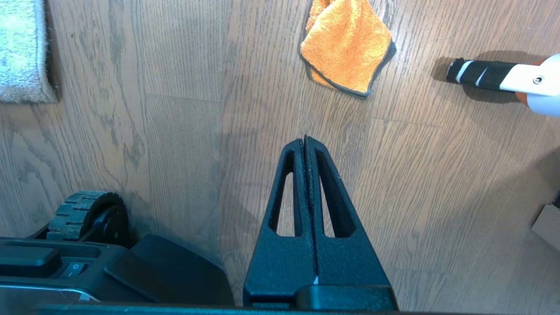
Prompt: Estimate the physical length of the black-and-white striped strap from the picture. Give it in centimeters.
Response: around 7.5 cm

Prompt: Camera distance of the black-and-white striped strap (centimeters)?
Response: Estimated at 36.7 cm.

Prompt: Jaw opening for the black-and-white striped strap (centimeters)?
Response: Approximately 3.4 cm.

